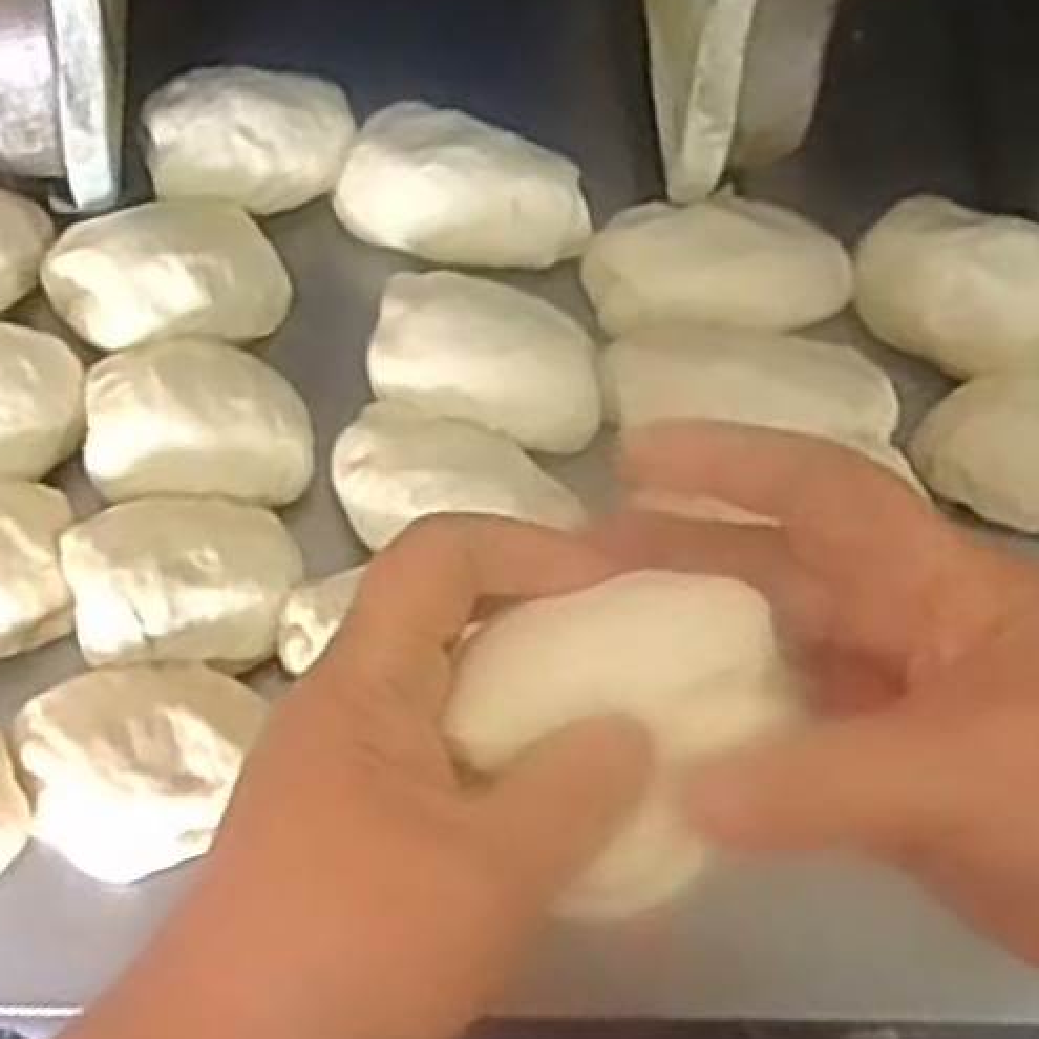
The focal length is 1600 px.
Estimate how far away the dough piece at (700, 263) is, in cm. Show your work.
Opposite edges: (579, 264), (850, 261)
Physical span ≈ 9.5 cm
Span in pixels = √((850 − 579)² + (264 − 261)²) = 271 px
Depth = focal length × physical span / span in pixels = 1600 × 9.5 / 271 = 56.1 cm
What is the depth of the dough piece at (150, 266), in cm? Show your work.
Opposite edges: (40, 282), (287, 271)
Physical span ≈ 8.6 cm
Span in pixels = √((287 − 40)² + (282 − 271)²) = 247 px
Depth = focal length × physical span / span in pixels = 1600 × 8.6 / 247 = 55.7 cm
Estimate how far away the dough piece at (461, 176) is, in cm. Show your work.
Opposite edges: (347, 153), (591, 235)
Physical span ≈ 9.2 cm
Span in pixels = √((591 − 347)² + (235 − 153)²) = 257 px
Depth = focal length × physical span / span in pixels = 1600 × 9.2 / 257 = 57.3 cm
